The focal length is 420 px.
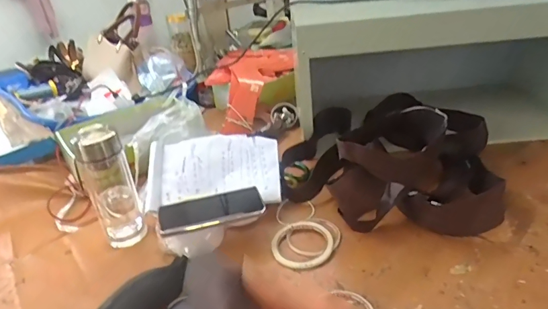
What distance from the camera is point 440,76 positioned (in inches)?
39.54

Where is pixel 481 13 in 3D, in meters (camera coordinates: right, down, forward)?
(0.337, -0.229, 0.681)

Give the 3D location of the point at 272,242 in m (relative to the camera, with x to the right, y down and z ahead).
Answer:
(-0.003, 0.137, 0.654)

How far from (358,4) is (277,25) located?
0.793 m

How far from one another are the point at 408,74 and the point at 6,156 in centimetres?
91.8

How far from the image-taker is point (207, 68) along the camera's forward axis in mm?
1308

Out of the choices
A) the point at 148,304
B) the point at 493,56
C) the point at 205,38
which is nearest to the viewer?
the point at 148,304

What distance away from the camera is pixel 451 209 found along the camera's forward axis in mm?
611

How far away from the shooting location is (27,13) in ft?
6.693

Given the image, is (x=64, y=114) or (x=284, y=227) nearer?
(x=284, y=227)

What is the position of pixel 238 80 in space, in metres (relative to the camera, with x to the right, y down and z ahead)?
(-0.092, -0.189, 1.075)

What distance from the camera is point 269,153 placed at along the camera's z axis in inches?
29.78

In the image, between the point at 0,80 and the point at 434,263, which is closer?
the point at 434,263

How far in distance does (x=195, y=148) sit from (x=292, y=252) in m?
0.269

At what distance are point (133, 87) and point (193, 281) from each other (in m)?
1.095

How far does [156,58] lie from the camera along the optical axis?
1254 mm

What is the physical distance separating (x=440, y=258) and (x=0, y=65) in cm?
219.2

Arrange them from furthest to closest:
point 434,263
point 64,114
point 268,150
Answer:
point 64,114 → point 268,150 → point 434,263

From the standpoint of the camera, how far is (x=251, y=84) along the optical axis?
3.582 ft

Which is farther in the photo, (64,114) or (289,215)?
(64,114)

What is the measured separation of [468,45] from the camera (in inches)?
30.86

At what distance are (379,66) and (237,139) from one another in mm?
385

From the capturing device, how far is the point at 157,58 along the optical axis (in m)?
1.252
